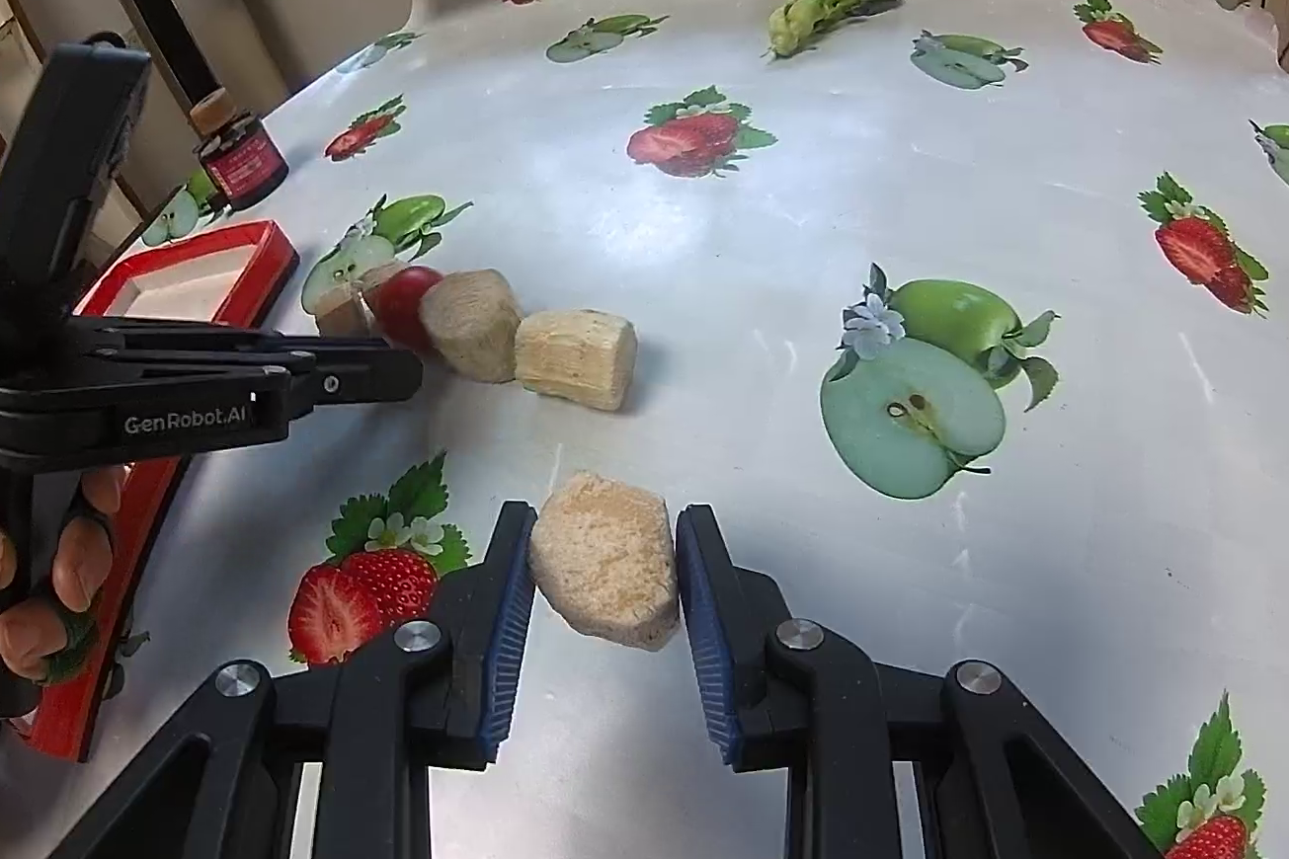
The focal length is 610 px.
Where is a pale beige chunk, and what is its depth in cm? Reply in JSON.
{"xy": [468, 315], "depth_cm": 20.5}
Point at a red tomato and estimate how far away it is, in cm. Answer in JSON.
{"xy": [397, 297], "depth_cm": 22.3}
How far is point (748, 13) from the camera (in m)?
0.40
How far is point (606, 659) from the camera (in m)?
0.15
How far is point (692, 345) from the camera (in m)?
0.21
